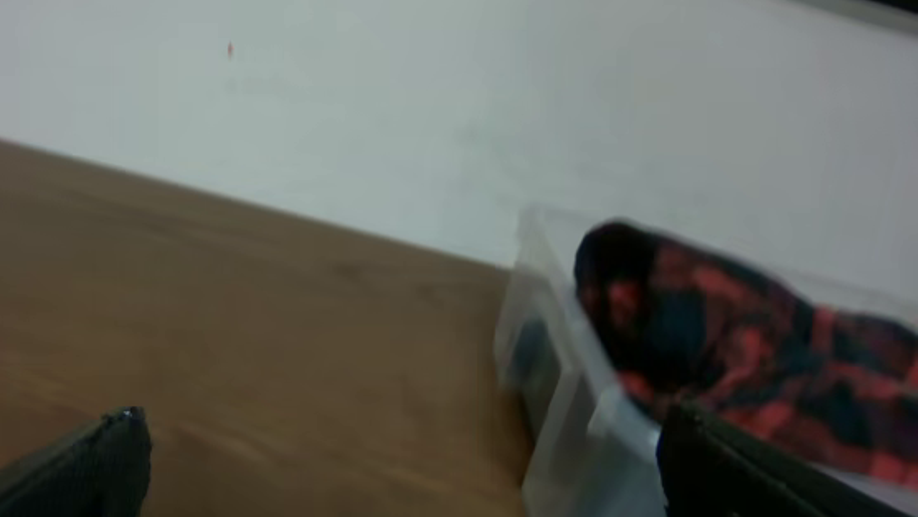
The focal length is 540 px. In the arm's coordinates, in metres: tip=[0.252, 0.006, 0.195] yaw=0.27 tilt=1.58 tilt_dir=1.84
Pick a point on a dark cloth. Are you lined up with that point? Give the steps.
Dark cloth: at (798, 367)
Going straight down, the gripper lands: below the picture
Error right in the picture ~ 0.216 m
Error up in the picture ~ 0.135 m
Picture right, in the arm's axes = (cos(yaw), sin(yaw)) = (cos(0.27), sin(0.27)) = (0.964, 0.267)
Picture up, in the arm's axes = (-sin(yaw), cos(yaw)) = (-0.267, 0.964)
Move = error right * picture right + error up * picture up = 0.216 * (0.964, 0.267) + 0.135 * (-0.267, 0.964) = (0.172, 0.188) m
New position = tip + move = (0.252, 0.006) + (0.172, 0.188) = (0.424, 0.194) m
Length of the move = sqrt(0.172**2 + 0.188**2) = 0.255 m
Lined up (within 0.02 m)? 0.255 >= 0.02, so no
